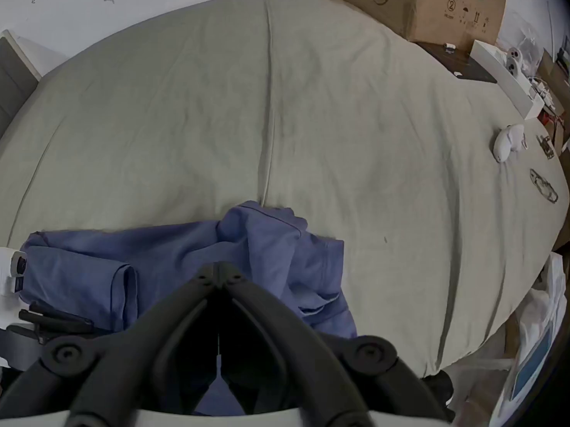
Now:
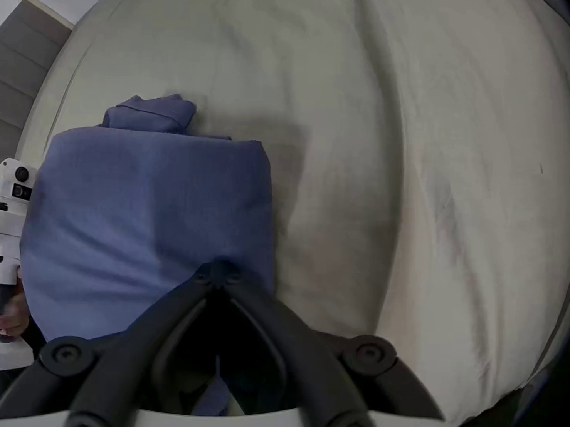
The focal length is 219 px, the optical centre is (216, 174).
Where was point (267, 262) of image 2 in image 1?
hidden
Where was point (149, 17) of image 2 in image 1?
[122, 117]
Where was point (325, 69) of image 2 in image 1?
[236, 198]
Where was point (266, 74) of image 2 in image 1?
[203, 197]
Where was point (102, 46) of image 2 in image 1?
[77, 127]
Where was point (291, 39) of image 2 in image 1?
[220, 173]
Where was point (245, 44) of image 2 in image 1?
[192, 173]
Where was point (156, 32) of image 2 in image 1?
[129, 138]
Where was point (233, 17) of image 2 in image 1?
[186, 146]
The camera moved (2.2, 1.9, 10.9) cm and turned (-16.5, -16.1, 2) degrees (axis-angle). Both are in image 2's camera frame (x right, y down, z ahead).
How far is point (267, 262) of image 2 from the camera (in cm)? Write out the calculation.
Same point in image 1: hidden, so can't triangulate
Depth by eye ≈ 9.7 cm
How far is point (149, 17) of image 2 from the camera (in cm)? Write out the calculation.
Same point in image 1: (122, 117)
Lens distortion: too large to triangulate
Depth by eye ≈ 25.6 cm
